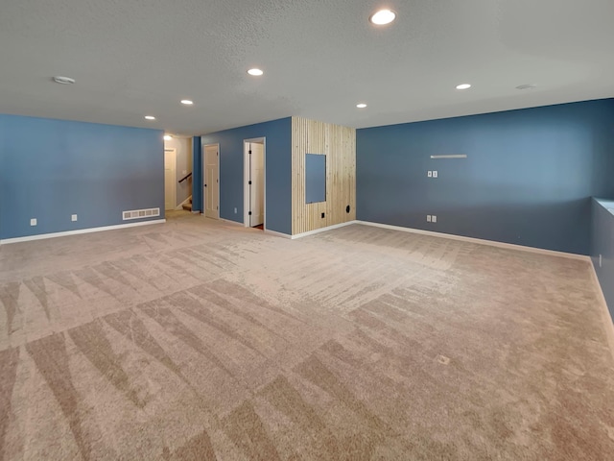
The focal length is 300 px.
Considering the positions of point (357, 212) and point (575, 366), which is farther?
point (357, 212)

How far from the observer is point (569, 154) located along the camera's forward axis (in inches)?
183

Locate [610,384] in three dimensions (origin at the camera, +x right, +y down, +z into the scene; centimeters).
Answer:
(189, 96, 185)

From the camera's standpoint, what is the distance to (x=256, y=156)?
23.6ft

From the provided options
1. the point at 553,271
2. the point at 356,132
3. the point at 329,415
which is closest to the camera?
the point at 329,415

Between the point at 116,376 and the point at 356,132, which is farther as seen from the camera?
the point at 356,132

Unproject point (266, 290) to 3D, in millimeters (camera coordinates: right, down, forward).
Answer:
(-451, 663, 3277)

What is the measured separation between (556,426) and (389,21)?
107 inches

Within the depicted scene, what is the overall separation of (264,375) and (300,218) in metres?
4.38

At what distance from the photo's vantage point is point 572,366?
2025 mm

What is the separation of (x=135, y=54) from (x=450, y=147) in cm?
543

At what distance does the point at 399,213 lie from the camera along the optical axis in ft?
22.4

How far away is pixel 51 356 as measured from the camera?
2.06 metres

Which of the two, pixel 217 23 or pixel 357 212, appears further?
pixel 357 212

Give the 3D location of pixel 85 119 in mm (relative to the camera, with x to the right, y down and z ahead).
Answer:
(-4392, -2201, 5883)

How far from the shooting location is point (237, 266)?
4.10m

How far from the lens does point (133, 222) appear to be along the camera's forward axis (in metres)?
7.18

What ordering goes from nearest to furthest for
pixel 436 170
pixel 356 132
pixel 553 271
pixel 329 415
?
pixel 329 415, pixel 553 271, pixel 436 170, pixel 356 132

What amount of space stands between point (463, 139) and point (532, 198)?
1597mm

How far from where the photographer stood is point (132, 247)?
509 cm

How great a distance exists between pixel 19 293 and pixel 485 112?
7.20 m

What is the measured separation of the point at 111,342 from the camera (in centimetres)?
224

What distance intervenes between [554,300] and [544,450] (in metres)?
2.27
